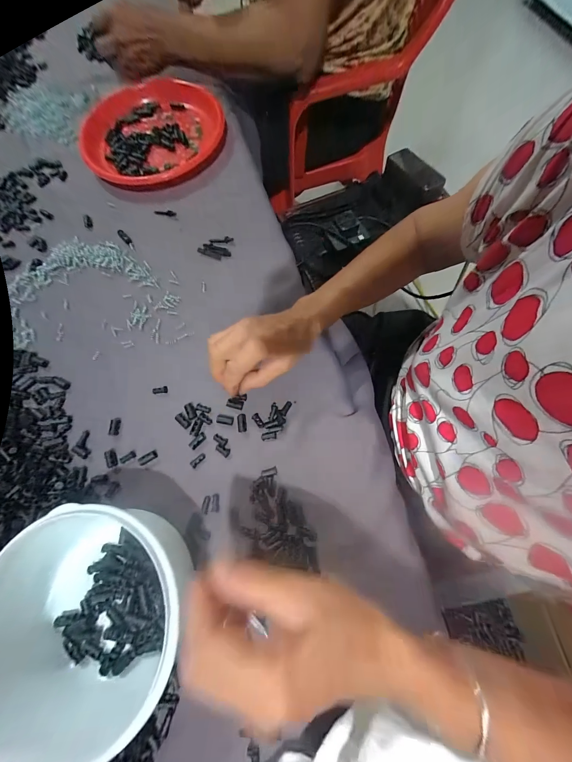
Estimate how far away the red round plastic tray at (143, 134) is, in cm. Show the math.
Edge pixels: (78, 134), (226, 134)
Physical size ≈ 23.8 cm
Size in the image = 226 − 78 = 148 px
Focal length ≈ 280 px
Depth = focal length × physical size / size in the image = 280 × 23.8 / 148 = 45.0 cm
